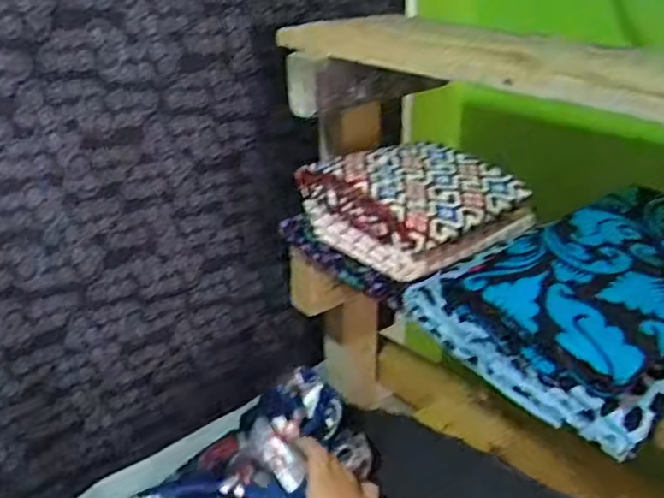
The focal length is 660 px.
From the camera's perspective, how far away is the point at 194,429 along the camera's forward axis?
0.803 meters

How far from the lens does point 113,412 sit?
2.295ft

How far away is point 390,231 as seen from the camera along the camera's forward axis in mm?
565

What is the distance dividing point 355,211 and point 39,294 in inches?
11.57

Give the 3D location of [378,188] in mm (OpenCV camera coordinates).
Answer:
(41, -53, 578)

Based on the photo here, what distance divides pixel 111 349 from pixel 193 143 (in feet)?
0.731

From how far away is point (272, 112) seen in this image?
0.697m

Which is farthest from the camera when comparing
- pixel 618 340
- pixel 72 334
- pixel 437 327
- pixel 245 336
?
pixel 245 336

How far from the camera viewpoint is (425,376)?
0.806 m

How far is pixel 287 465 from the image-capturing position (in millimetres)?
612

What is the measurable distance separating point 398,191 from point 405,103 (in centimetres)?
29.2

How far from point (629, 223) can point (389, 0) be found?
0.397m

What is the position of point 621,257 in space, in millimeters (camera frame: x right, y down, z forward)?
(227, 6, 516)

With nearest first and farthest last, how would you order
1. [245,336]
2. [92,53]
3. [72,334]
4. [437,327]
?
[437,327], [92,53], [72,334], [245,336]

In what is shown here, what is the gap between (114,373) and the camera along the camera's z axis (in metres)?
0.685

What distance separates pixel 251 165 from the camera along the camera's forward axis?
709mm

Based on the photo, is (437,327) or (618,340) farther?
(437,327)

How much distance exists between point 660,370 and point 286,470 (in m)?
0.333

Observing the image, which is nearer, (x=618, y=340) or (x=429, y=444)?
(x=618, y=340)

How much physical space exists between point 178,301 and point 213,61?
25.0 centimetres

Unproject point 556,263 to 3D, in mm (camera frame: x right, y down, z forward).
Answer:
(174, 11, 511)

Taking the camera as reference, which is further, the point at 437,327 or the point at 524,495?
the point at 524,495

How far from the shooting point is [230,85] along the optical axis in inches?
26.18
